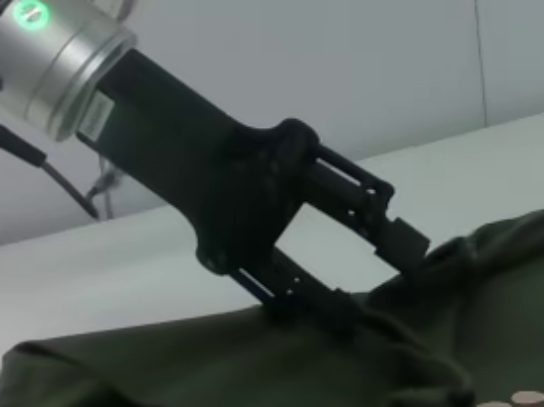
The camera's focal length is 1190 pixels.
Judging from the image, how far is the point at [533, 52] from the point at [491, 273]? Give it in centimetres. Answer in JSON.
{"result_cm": 55.2}
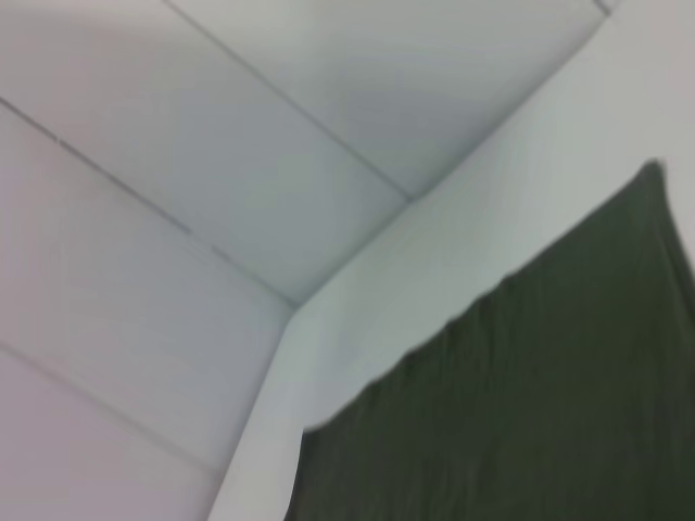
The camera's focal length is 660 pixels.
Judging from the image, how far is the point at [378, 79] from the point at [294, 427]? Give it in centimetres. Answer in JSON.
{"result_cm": 50.7}
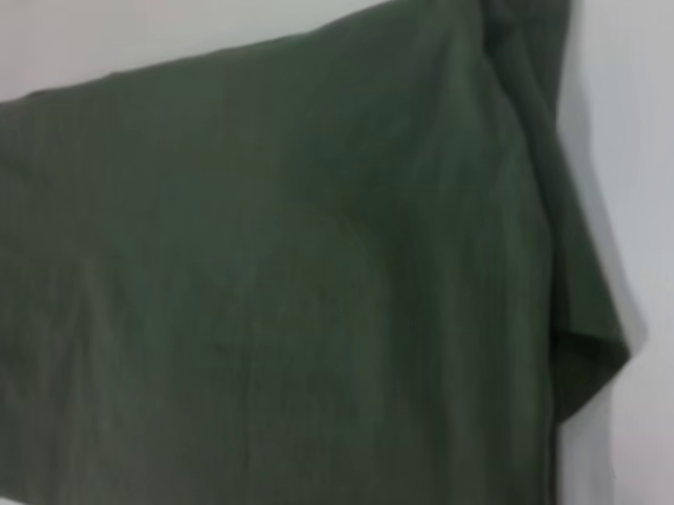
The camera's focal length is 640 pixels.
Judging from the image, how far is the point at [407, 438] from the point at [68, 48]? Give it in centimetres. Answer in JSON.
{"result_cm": 33.3}
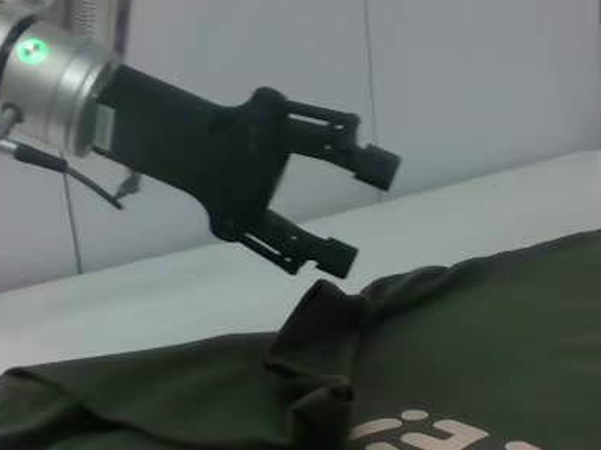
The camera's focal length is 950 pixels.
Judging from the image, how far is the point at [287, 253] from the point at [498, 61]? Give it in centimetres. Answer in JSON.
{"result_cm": 79.9}
